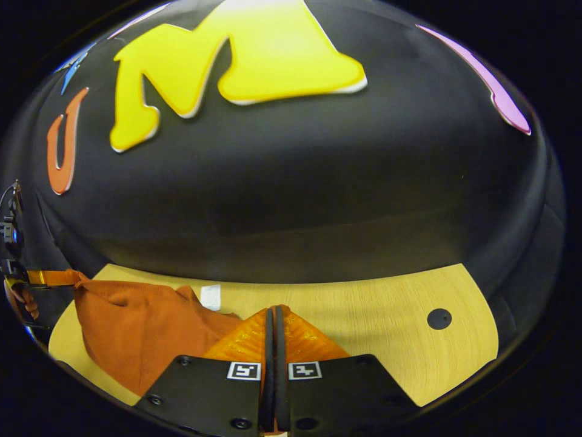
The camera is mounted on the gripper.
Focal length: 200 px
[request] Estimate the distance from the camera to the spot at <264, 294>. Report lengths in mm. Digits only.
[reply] 353
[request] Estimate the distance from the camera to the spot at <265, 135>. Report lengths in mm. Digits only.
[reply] 191
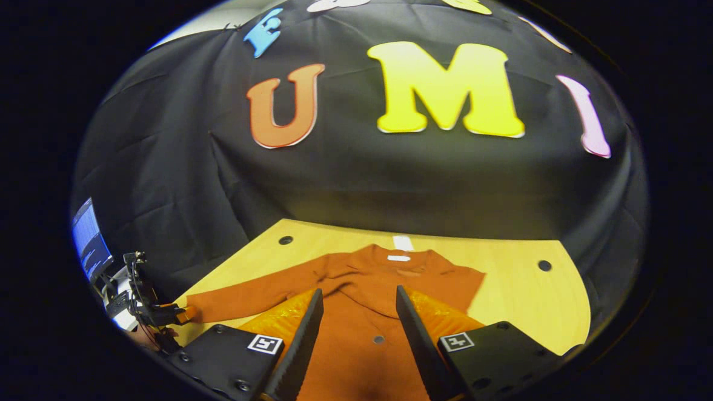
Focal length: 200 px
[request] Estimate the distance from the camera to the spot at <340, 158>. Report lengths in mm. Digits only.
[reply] 517
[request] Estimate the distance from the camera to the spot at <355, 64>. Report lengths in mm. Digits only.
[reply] 392
